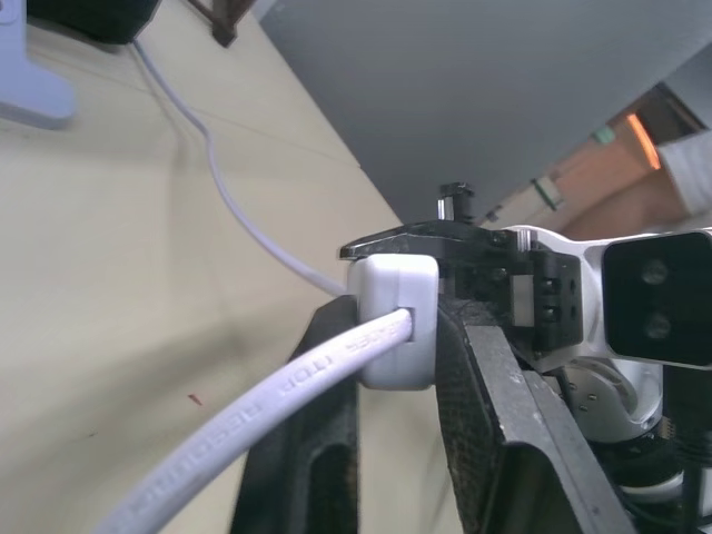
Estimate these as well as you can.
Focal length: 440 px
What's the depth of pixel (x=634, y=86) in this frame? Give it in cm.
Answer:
68 centimetres
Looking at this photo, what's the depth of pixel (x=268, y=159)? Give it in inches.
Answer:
16 inches
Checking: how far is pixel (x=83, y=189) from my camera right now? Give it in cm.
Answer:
22 centimetres
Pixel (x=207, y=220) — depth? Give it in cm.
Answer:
28 centimetres
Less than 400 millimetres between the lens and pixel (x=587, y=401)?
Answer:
yes
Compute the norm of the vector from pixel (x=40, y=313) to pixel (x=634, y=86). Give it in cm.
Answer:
82 centimetres
